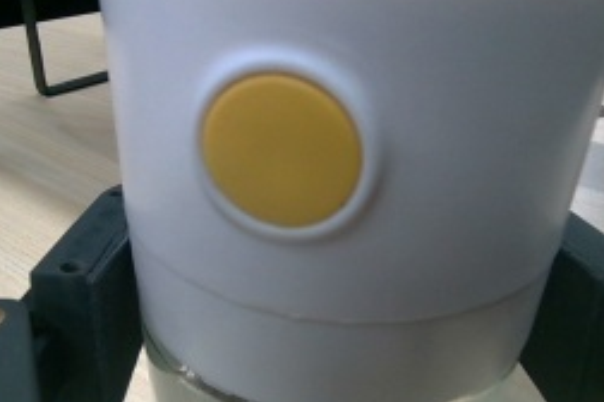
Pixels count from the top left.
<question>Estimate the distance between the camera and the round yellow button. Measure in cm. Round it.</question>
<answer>5 centimetres</answer>
